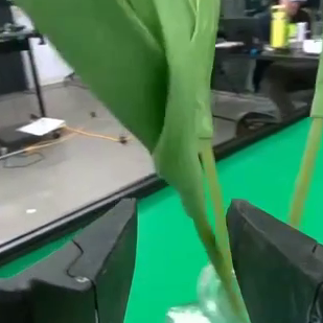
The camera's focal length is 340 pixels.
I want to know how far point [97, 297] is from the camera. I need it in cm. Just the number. 6.3
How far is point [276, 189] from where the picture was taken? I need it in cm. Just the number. 45.7
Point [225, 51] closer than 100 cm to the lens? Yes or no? no
